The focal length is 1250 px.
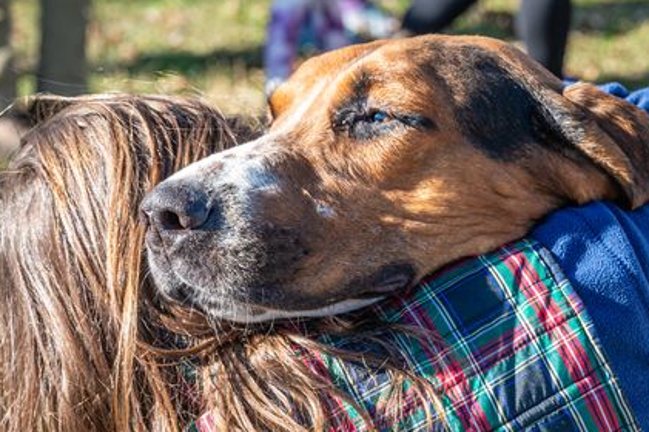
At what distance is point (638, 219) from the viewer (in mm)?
2027

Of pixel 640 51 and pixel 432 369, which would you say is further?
pixel 640 51

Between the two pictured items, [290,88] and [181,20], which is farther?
[181,20]

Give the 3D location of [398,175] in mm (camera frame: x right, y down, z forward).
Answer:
(131, -72, 2220)

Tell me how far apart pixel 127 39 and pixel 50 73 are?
296 cm

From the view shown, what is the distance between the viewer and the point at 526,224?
7.22ft

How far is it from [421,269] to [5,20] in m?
4.63

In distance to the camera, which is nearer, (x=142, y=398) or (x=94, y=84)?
(x=142, y=398)

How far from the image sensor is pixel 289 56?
7000mm

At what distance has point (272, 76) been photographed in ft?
22.8

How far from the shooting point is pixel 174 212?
2.01m

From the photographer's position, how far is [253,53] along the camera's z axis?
886cm

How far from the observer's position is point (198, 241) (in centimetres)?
202

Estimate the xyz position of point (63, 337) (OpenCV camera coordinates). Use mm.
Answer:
(-407, 190, 1991)

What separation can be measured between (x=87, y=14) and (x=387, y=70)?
4.49 m

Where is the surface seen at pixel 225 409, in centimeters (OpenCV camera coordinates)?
(-15, 29, 185)

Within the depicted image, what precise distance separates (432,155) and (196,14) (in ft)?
26.3

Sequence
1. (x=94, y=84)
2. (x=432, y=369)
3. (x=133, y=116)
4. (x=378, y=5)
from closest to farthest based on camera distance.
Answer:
(x=432, y=369), (x=133, y=116), (x=94, y=84), (x=378, y=5)

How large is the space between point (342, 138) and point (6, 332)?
0.68 metres

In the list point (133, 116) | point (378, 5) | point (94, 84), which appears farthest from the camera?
point (378, 5)

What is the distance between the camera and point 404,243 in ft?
6.93

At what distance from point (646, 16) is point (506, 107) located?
710 cm

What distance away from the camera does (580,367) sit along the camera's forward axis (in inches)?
71.0
